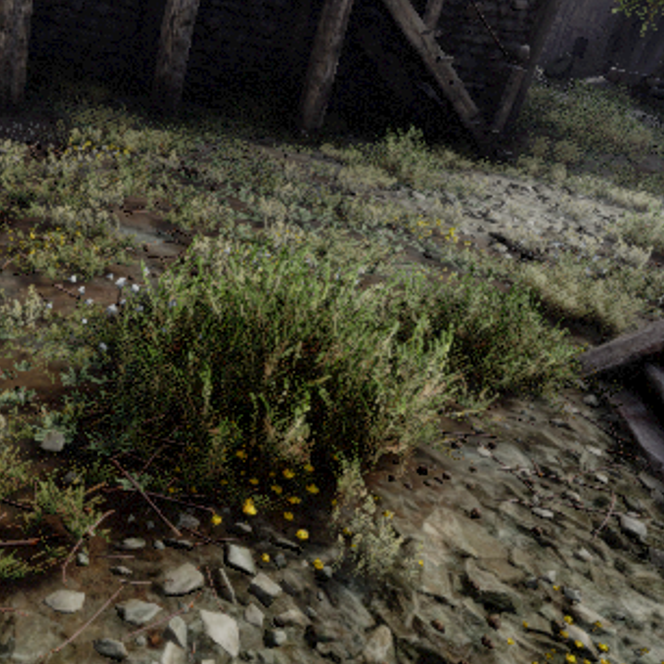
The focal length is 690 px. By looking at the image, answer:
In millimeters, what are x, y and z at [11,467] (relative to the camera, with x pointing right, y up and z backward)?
(-1383, -585, -2761)

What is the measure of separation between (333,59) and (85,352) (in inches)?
345

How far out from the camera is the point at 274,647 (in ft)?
8.02

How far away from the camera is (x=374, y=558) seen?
2.92 meters

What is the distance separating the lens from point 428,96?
539 inches

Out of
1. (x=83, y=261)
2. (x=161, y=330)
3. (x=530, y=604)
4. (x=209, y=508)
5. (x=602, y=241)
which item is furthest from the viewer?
(x=602, y=241)

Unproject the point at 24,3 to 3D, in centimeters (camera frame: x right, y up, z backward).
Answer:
(-416, 443, -913)

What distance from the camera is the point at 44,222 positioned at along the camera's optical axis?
5.66m

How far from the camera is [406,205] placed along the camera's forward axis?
9.24 meters

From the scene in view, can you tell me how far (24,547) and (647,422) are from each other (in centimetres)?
412

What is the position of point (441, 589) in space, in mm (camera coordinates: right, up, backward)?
(442, -1099, -3019)

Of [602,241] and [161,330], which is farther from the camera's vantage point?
[602,241]

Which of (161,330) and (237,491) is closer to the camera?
(237,491)

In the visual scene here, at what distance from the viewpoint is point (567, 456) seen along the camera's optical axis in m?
4.41

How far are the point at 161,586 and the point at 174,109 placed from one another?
9.34m

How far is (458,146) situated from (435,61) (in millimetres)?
2547

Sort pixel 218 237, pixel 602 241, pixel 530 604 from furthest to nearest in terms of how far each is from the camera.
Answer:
pixel 602 241 > pixel 218 237 > pixel 530 604

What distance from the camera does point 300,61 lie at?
13.4 metres

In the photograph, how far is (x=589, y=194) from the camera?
42.2ft

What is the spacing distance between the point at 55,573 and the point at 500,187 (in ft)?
34.3

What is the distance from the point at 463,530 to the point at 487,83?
44.1 feet

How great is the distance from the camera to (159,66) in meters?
10.3
